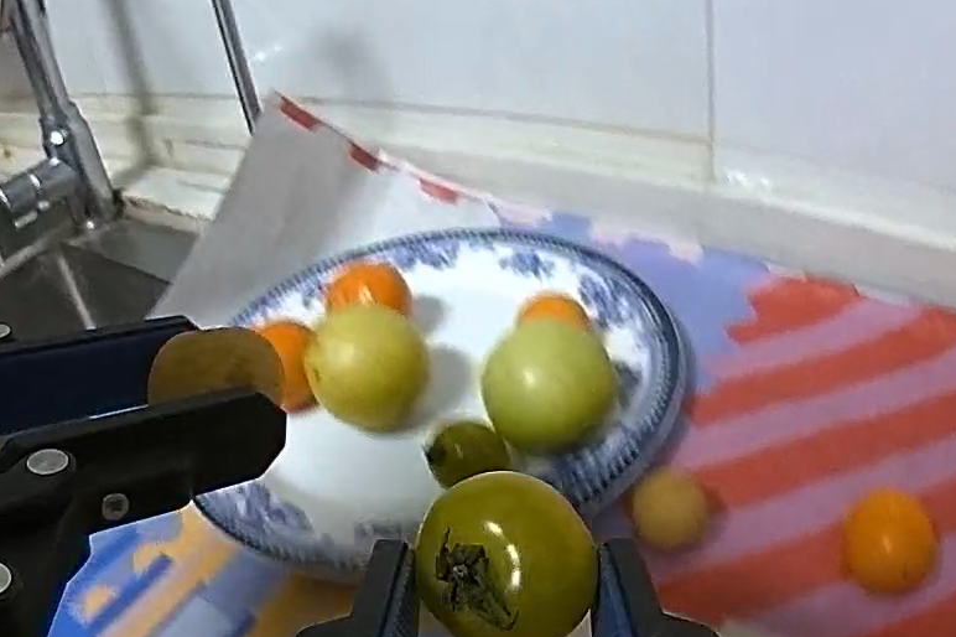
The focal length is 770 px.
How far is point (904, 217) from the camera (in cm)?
31.1
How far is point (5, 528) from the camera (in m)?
0.088
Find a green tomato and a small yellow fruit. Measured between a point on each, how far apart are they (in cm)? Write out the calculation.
Green tomato: at (505, 578), depth ≈ 10.3 cm
Small yellow fruit: at (670, 507), depth ≈ 23.8 cm
Offset across the image ≈ 5.6 cm
Depth offset = 23.8 − 10.3 = 13.5 cm
Straight-line distance = √(offset across the image² + depth offset²) = √(5.6² + 13.5²) = 14.6 cm
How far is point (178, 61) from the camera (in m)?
0.544
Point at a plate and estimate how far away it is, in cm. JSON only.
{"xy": [647, 395], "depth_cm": 29.0}
